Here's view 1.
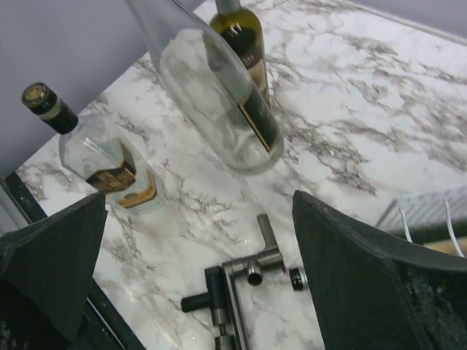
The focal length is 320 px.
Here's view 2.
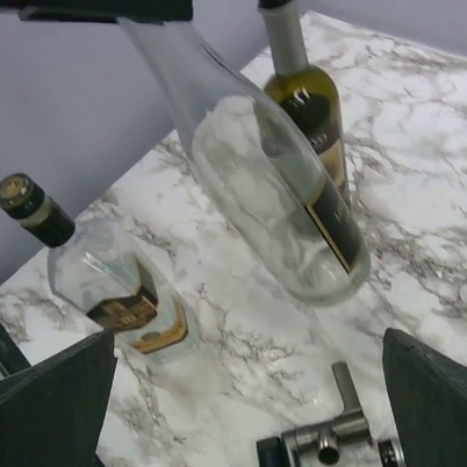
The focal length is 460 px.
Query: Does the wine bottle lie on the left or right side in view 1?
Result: left
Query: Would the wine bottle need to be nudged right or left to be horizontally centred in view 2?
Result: right
